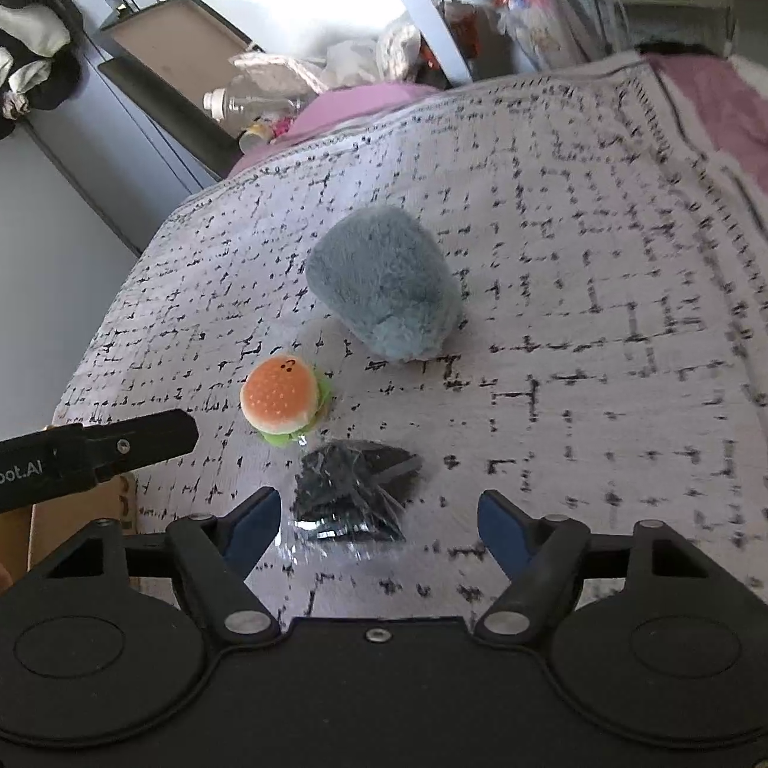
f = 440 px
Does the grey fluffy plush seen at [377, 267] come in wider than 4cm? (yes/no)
Yes
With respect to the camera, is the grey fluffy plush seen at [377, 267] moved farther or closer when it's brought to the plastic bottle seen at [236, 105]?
farther
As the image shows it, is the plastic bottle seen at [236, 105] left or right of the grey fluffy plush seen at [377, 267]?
left
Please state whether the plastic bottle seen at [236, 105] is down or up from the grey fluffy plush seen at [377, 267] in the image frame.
up
